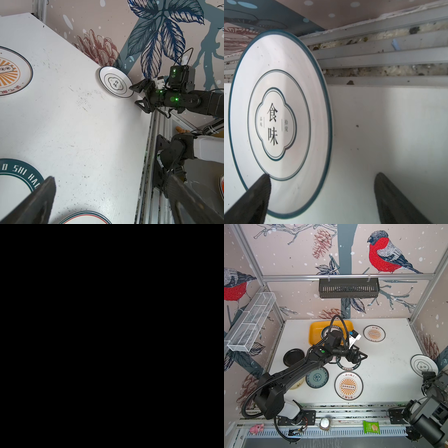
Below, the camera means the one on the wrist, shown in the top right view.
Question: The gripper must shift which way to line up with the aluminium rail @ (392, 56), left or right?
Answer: The answer is right.

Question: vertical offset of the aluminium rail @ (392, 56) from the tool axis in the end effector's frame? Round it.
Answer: Around 7 cm up, I think.

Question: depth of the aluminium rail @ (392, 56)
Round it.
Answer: The camera is 11 cm from the aluminium rail @ (392, 56).

